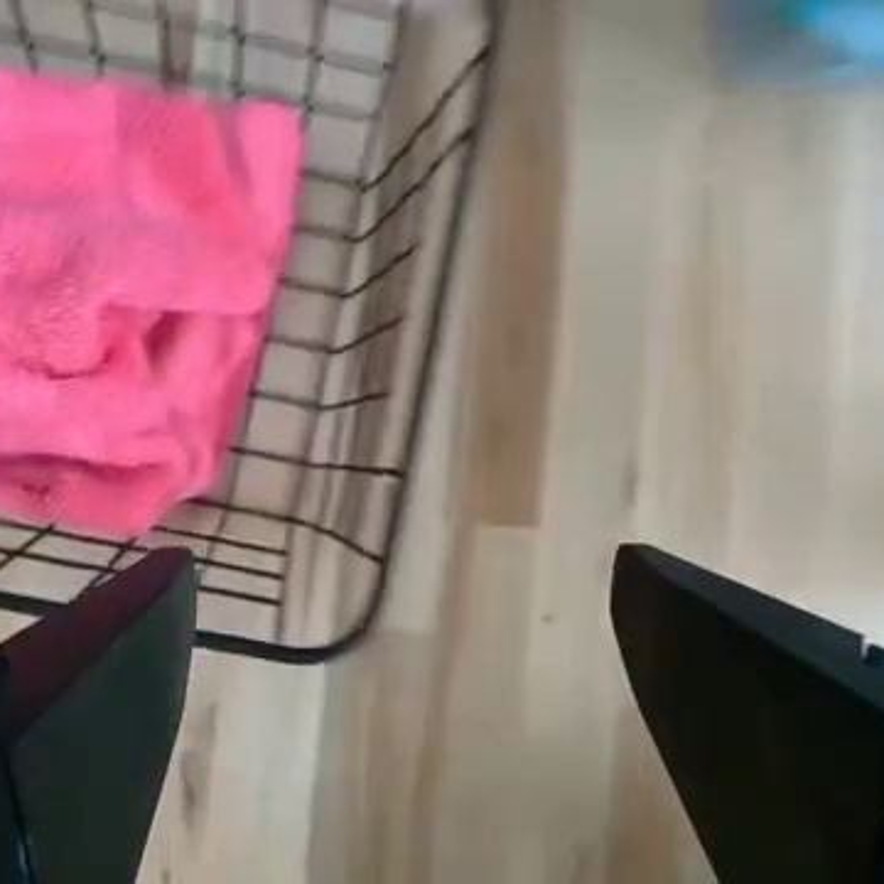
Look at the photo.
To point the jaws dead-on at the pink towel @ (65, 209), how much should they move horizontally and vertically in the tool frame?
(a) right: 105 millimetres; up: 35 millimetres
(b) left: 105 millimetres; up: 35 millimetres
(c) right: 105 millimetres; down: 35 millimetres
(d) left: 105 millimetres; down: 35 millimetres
b
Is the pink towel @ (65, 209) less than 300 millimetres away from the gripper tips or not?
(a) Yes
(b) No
a
